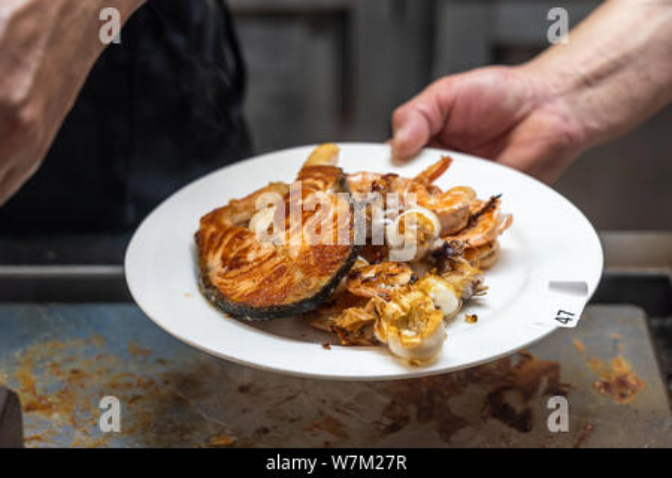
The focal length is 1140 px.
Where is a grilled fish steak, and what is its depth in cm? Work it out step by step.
Position in the image: (284, 260)
Edge pixels: (212, 302), (347, 188)
Apparent size = sqrt((347 - 212)^2 + (302 - 188)^2) = 177 px
Physical size ≈ 10.4 cm
Depth = focal length * physical size / apparent size = 1140 * 10.4 / 177 = 67.0 cm
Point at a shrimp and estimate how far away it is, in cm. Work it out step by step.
Position in the image: (421, 193)
Edge pixels: (348, 175), (469, 206)
Apparent size = sqrt((469 - 348)^2 + (206 - 175)^2) = 125 px
Physical size ≈ 8.1 cm
Depth = focal length * physical size / apparent size = 1140 * 8.1 / 125 = 73.9 cm
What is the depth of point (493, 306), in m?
0.67
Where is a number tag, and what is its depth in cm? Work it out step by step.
Position in the image: (563, 303)
Edge pixels: (547, 324), (581, 281)
Apparent size = sqrt((581 - 547)^2 + (324 - 281)^2) = 55 px
Physical size ≈ 3.2 cm
Depth = focal length * physical size / apparent size = 1140 * 3.2 / 55 = 66.3 cm
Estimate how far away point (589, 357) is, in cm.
74.1
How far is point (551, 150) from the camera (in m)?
0.94
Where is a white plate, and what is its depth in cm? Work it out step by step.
Position in the image: (296, 341)
Edge pixels: (130, 278), (601, 260)
Apparent size = sqrt((601 - 130)^2 + (278 - 260)^2) = 471 px
Physical size ≈ 28.4 cm
Depth = focal length * physical size / apparent size = 1140 * 28.4 / 471 = 68.7 cm
